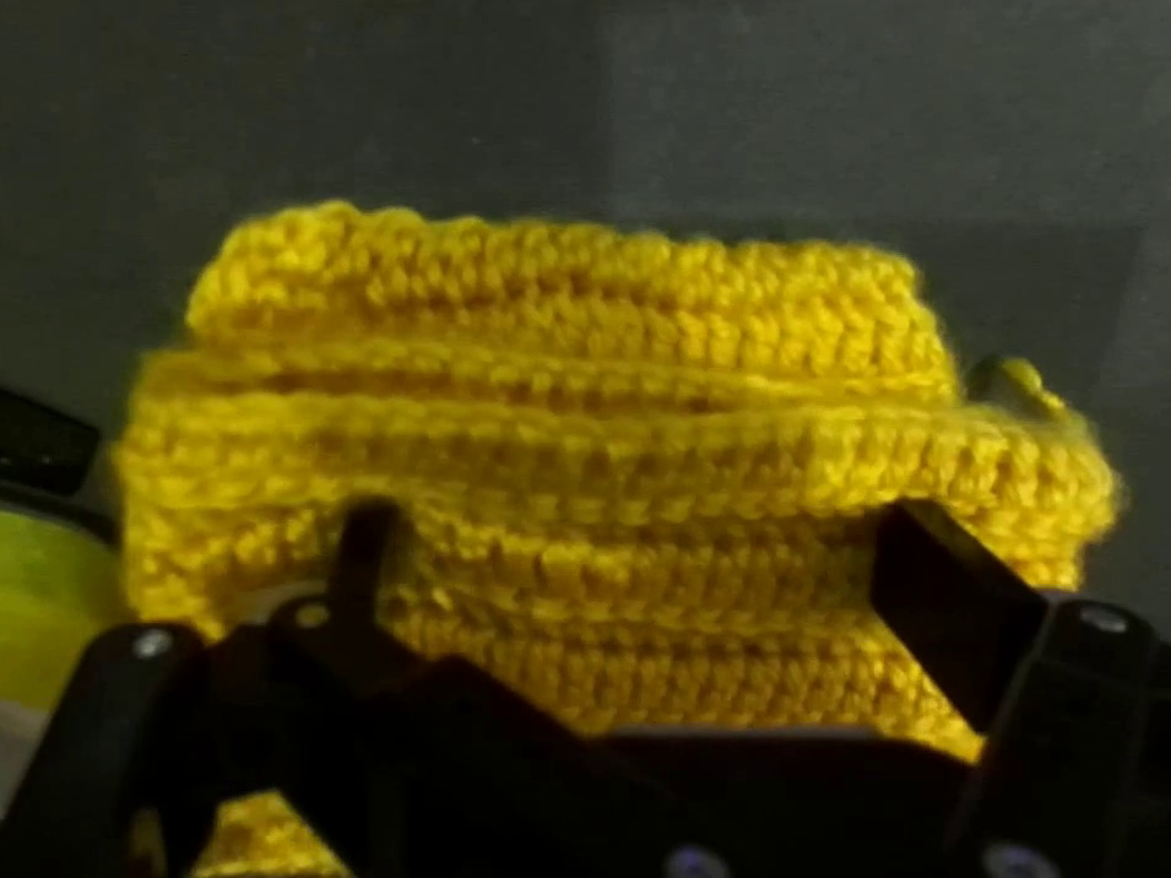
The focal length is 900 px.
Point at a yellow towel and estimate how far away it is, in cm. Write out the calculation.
Pixel: (572, 461)
Edge pixels: (119, 437), (1115, 519)
Apparent size = sqrt((1115 - 119)**2 + (519 - 437)**2) = 999 px
Real size ~ 17.2 cm
Depth = focal length * real size / apparent size = 900 * 17.2 / 999 = 15.5 cm
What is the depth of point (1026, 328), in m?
0.180
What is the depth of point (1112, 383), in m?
0.189
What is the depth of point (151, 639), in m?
0.107
